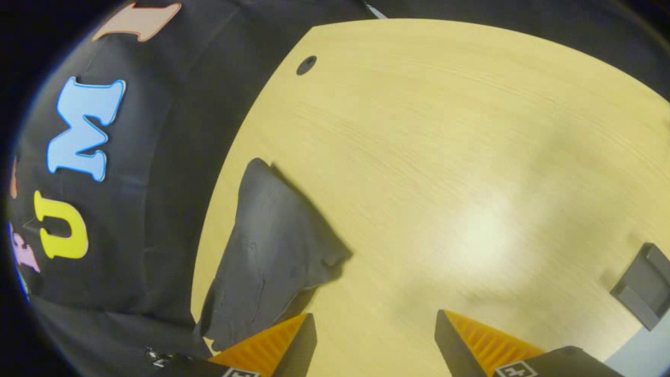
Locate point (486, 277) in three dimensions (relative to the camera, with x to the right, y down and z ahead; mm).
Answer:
(114, 75, 145)

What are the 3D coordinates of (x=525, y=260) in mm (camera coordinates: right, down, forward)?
(137, 56, 128)

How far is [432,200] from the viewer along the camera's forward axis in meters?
0.19

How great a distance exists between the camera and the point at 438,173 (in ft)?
0.65

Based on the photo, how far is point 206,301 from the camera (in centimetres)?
43.0

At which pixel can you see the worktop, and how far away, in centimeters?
[492, 165], 16.5 centimeters

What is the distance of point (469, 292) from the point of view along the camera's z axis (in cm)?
15.0

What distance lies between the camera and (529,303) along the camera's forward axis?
114 millimetres

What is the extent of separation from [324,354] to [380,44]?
0.49m

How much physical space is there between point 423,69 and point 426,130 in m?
0.10

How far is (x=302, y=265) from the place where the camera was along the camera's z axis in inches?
9.56

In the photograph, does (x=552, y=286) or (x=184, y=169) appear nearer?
(x=552, y=286)

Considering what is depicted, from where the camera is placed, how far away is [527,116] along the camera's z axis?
0.15 meters

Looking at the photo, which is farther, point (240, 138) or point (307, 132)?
point (240, 138)

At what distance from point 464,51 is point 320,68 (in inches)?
10.04

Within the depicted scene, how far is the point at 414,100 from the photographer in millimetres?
234

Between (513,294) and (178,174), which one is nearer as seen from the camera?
(513,294)

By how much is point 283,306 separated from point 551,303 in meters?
0.27
